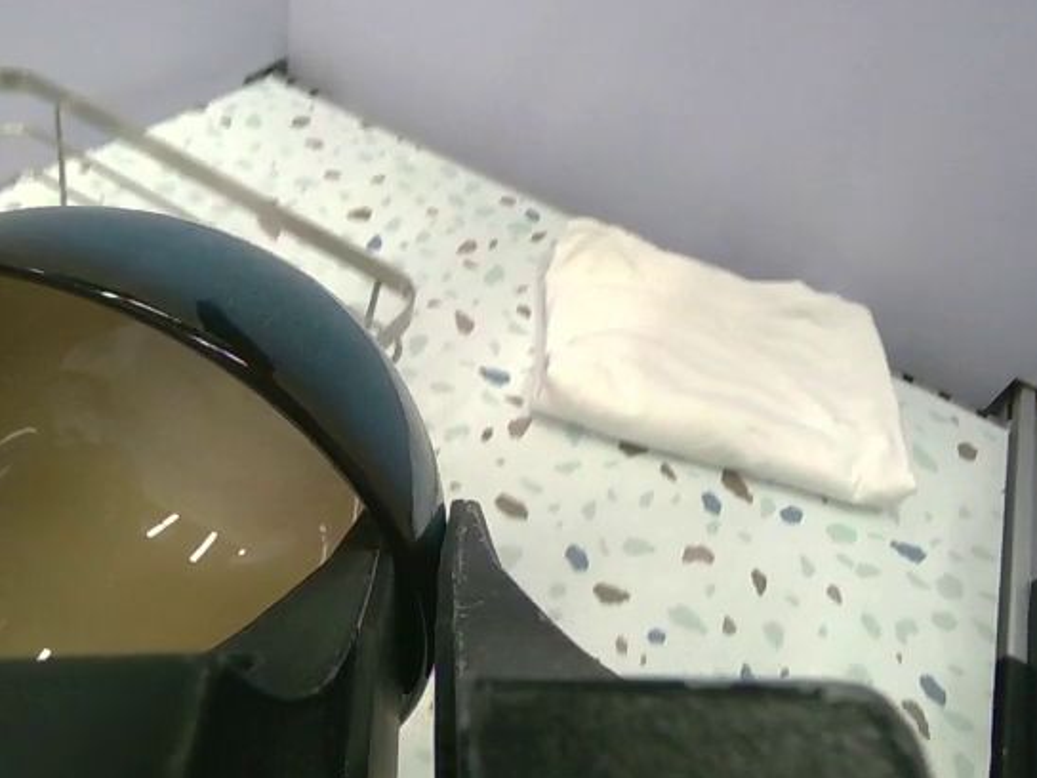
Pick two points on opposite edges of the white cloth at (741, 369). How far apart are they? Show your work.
True span ≈ 24.4 cm
Endpoints: (546, 312), (897, 416)
Span in the image = √((897 − 546)² + (416 − 312)²) = 366 px
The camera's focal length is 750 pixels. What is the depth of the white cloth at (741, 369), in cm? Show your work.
Distance = focal length × true span / span in the image = 750 × 24.4 / 366 = 50.0 cm
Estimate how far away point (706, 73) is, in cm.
56.4
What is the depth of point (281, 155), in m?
0.627
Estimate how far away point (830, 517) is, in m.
0.456
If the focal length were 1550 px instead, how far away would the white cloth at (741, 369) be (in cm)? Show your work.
Distance = focal length × true span / span in the image = 1550 × 24.4 / 366 = 103.3 cm
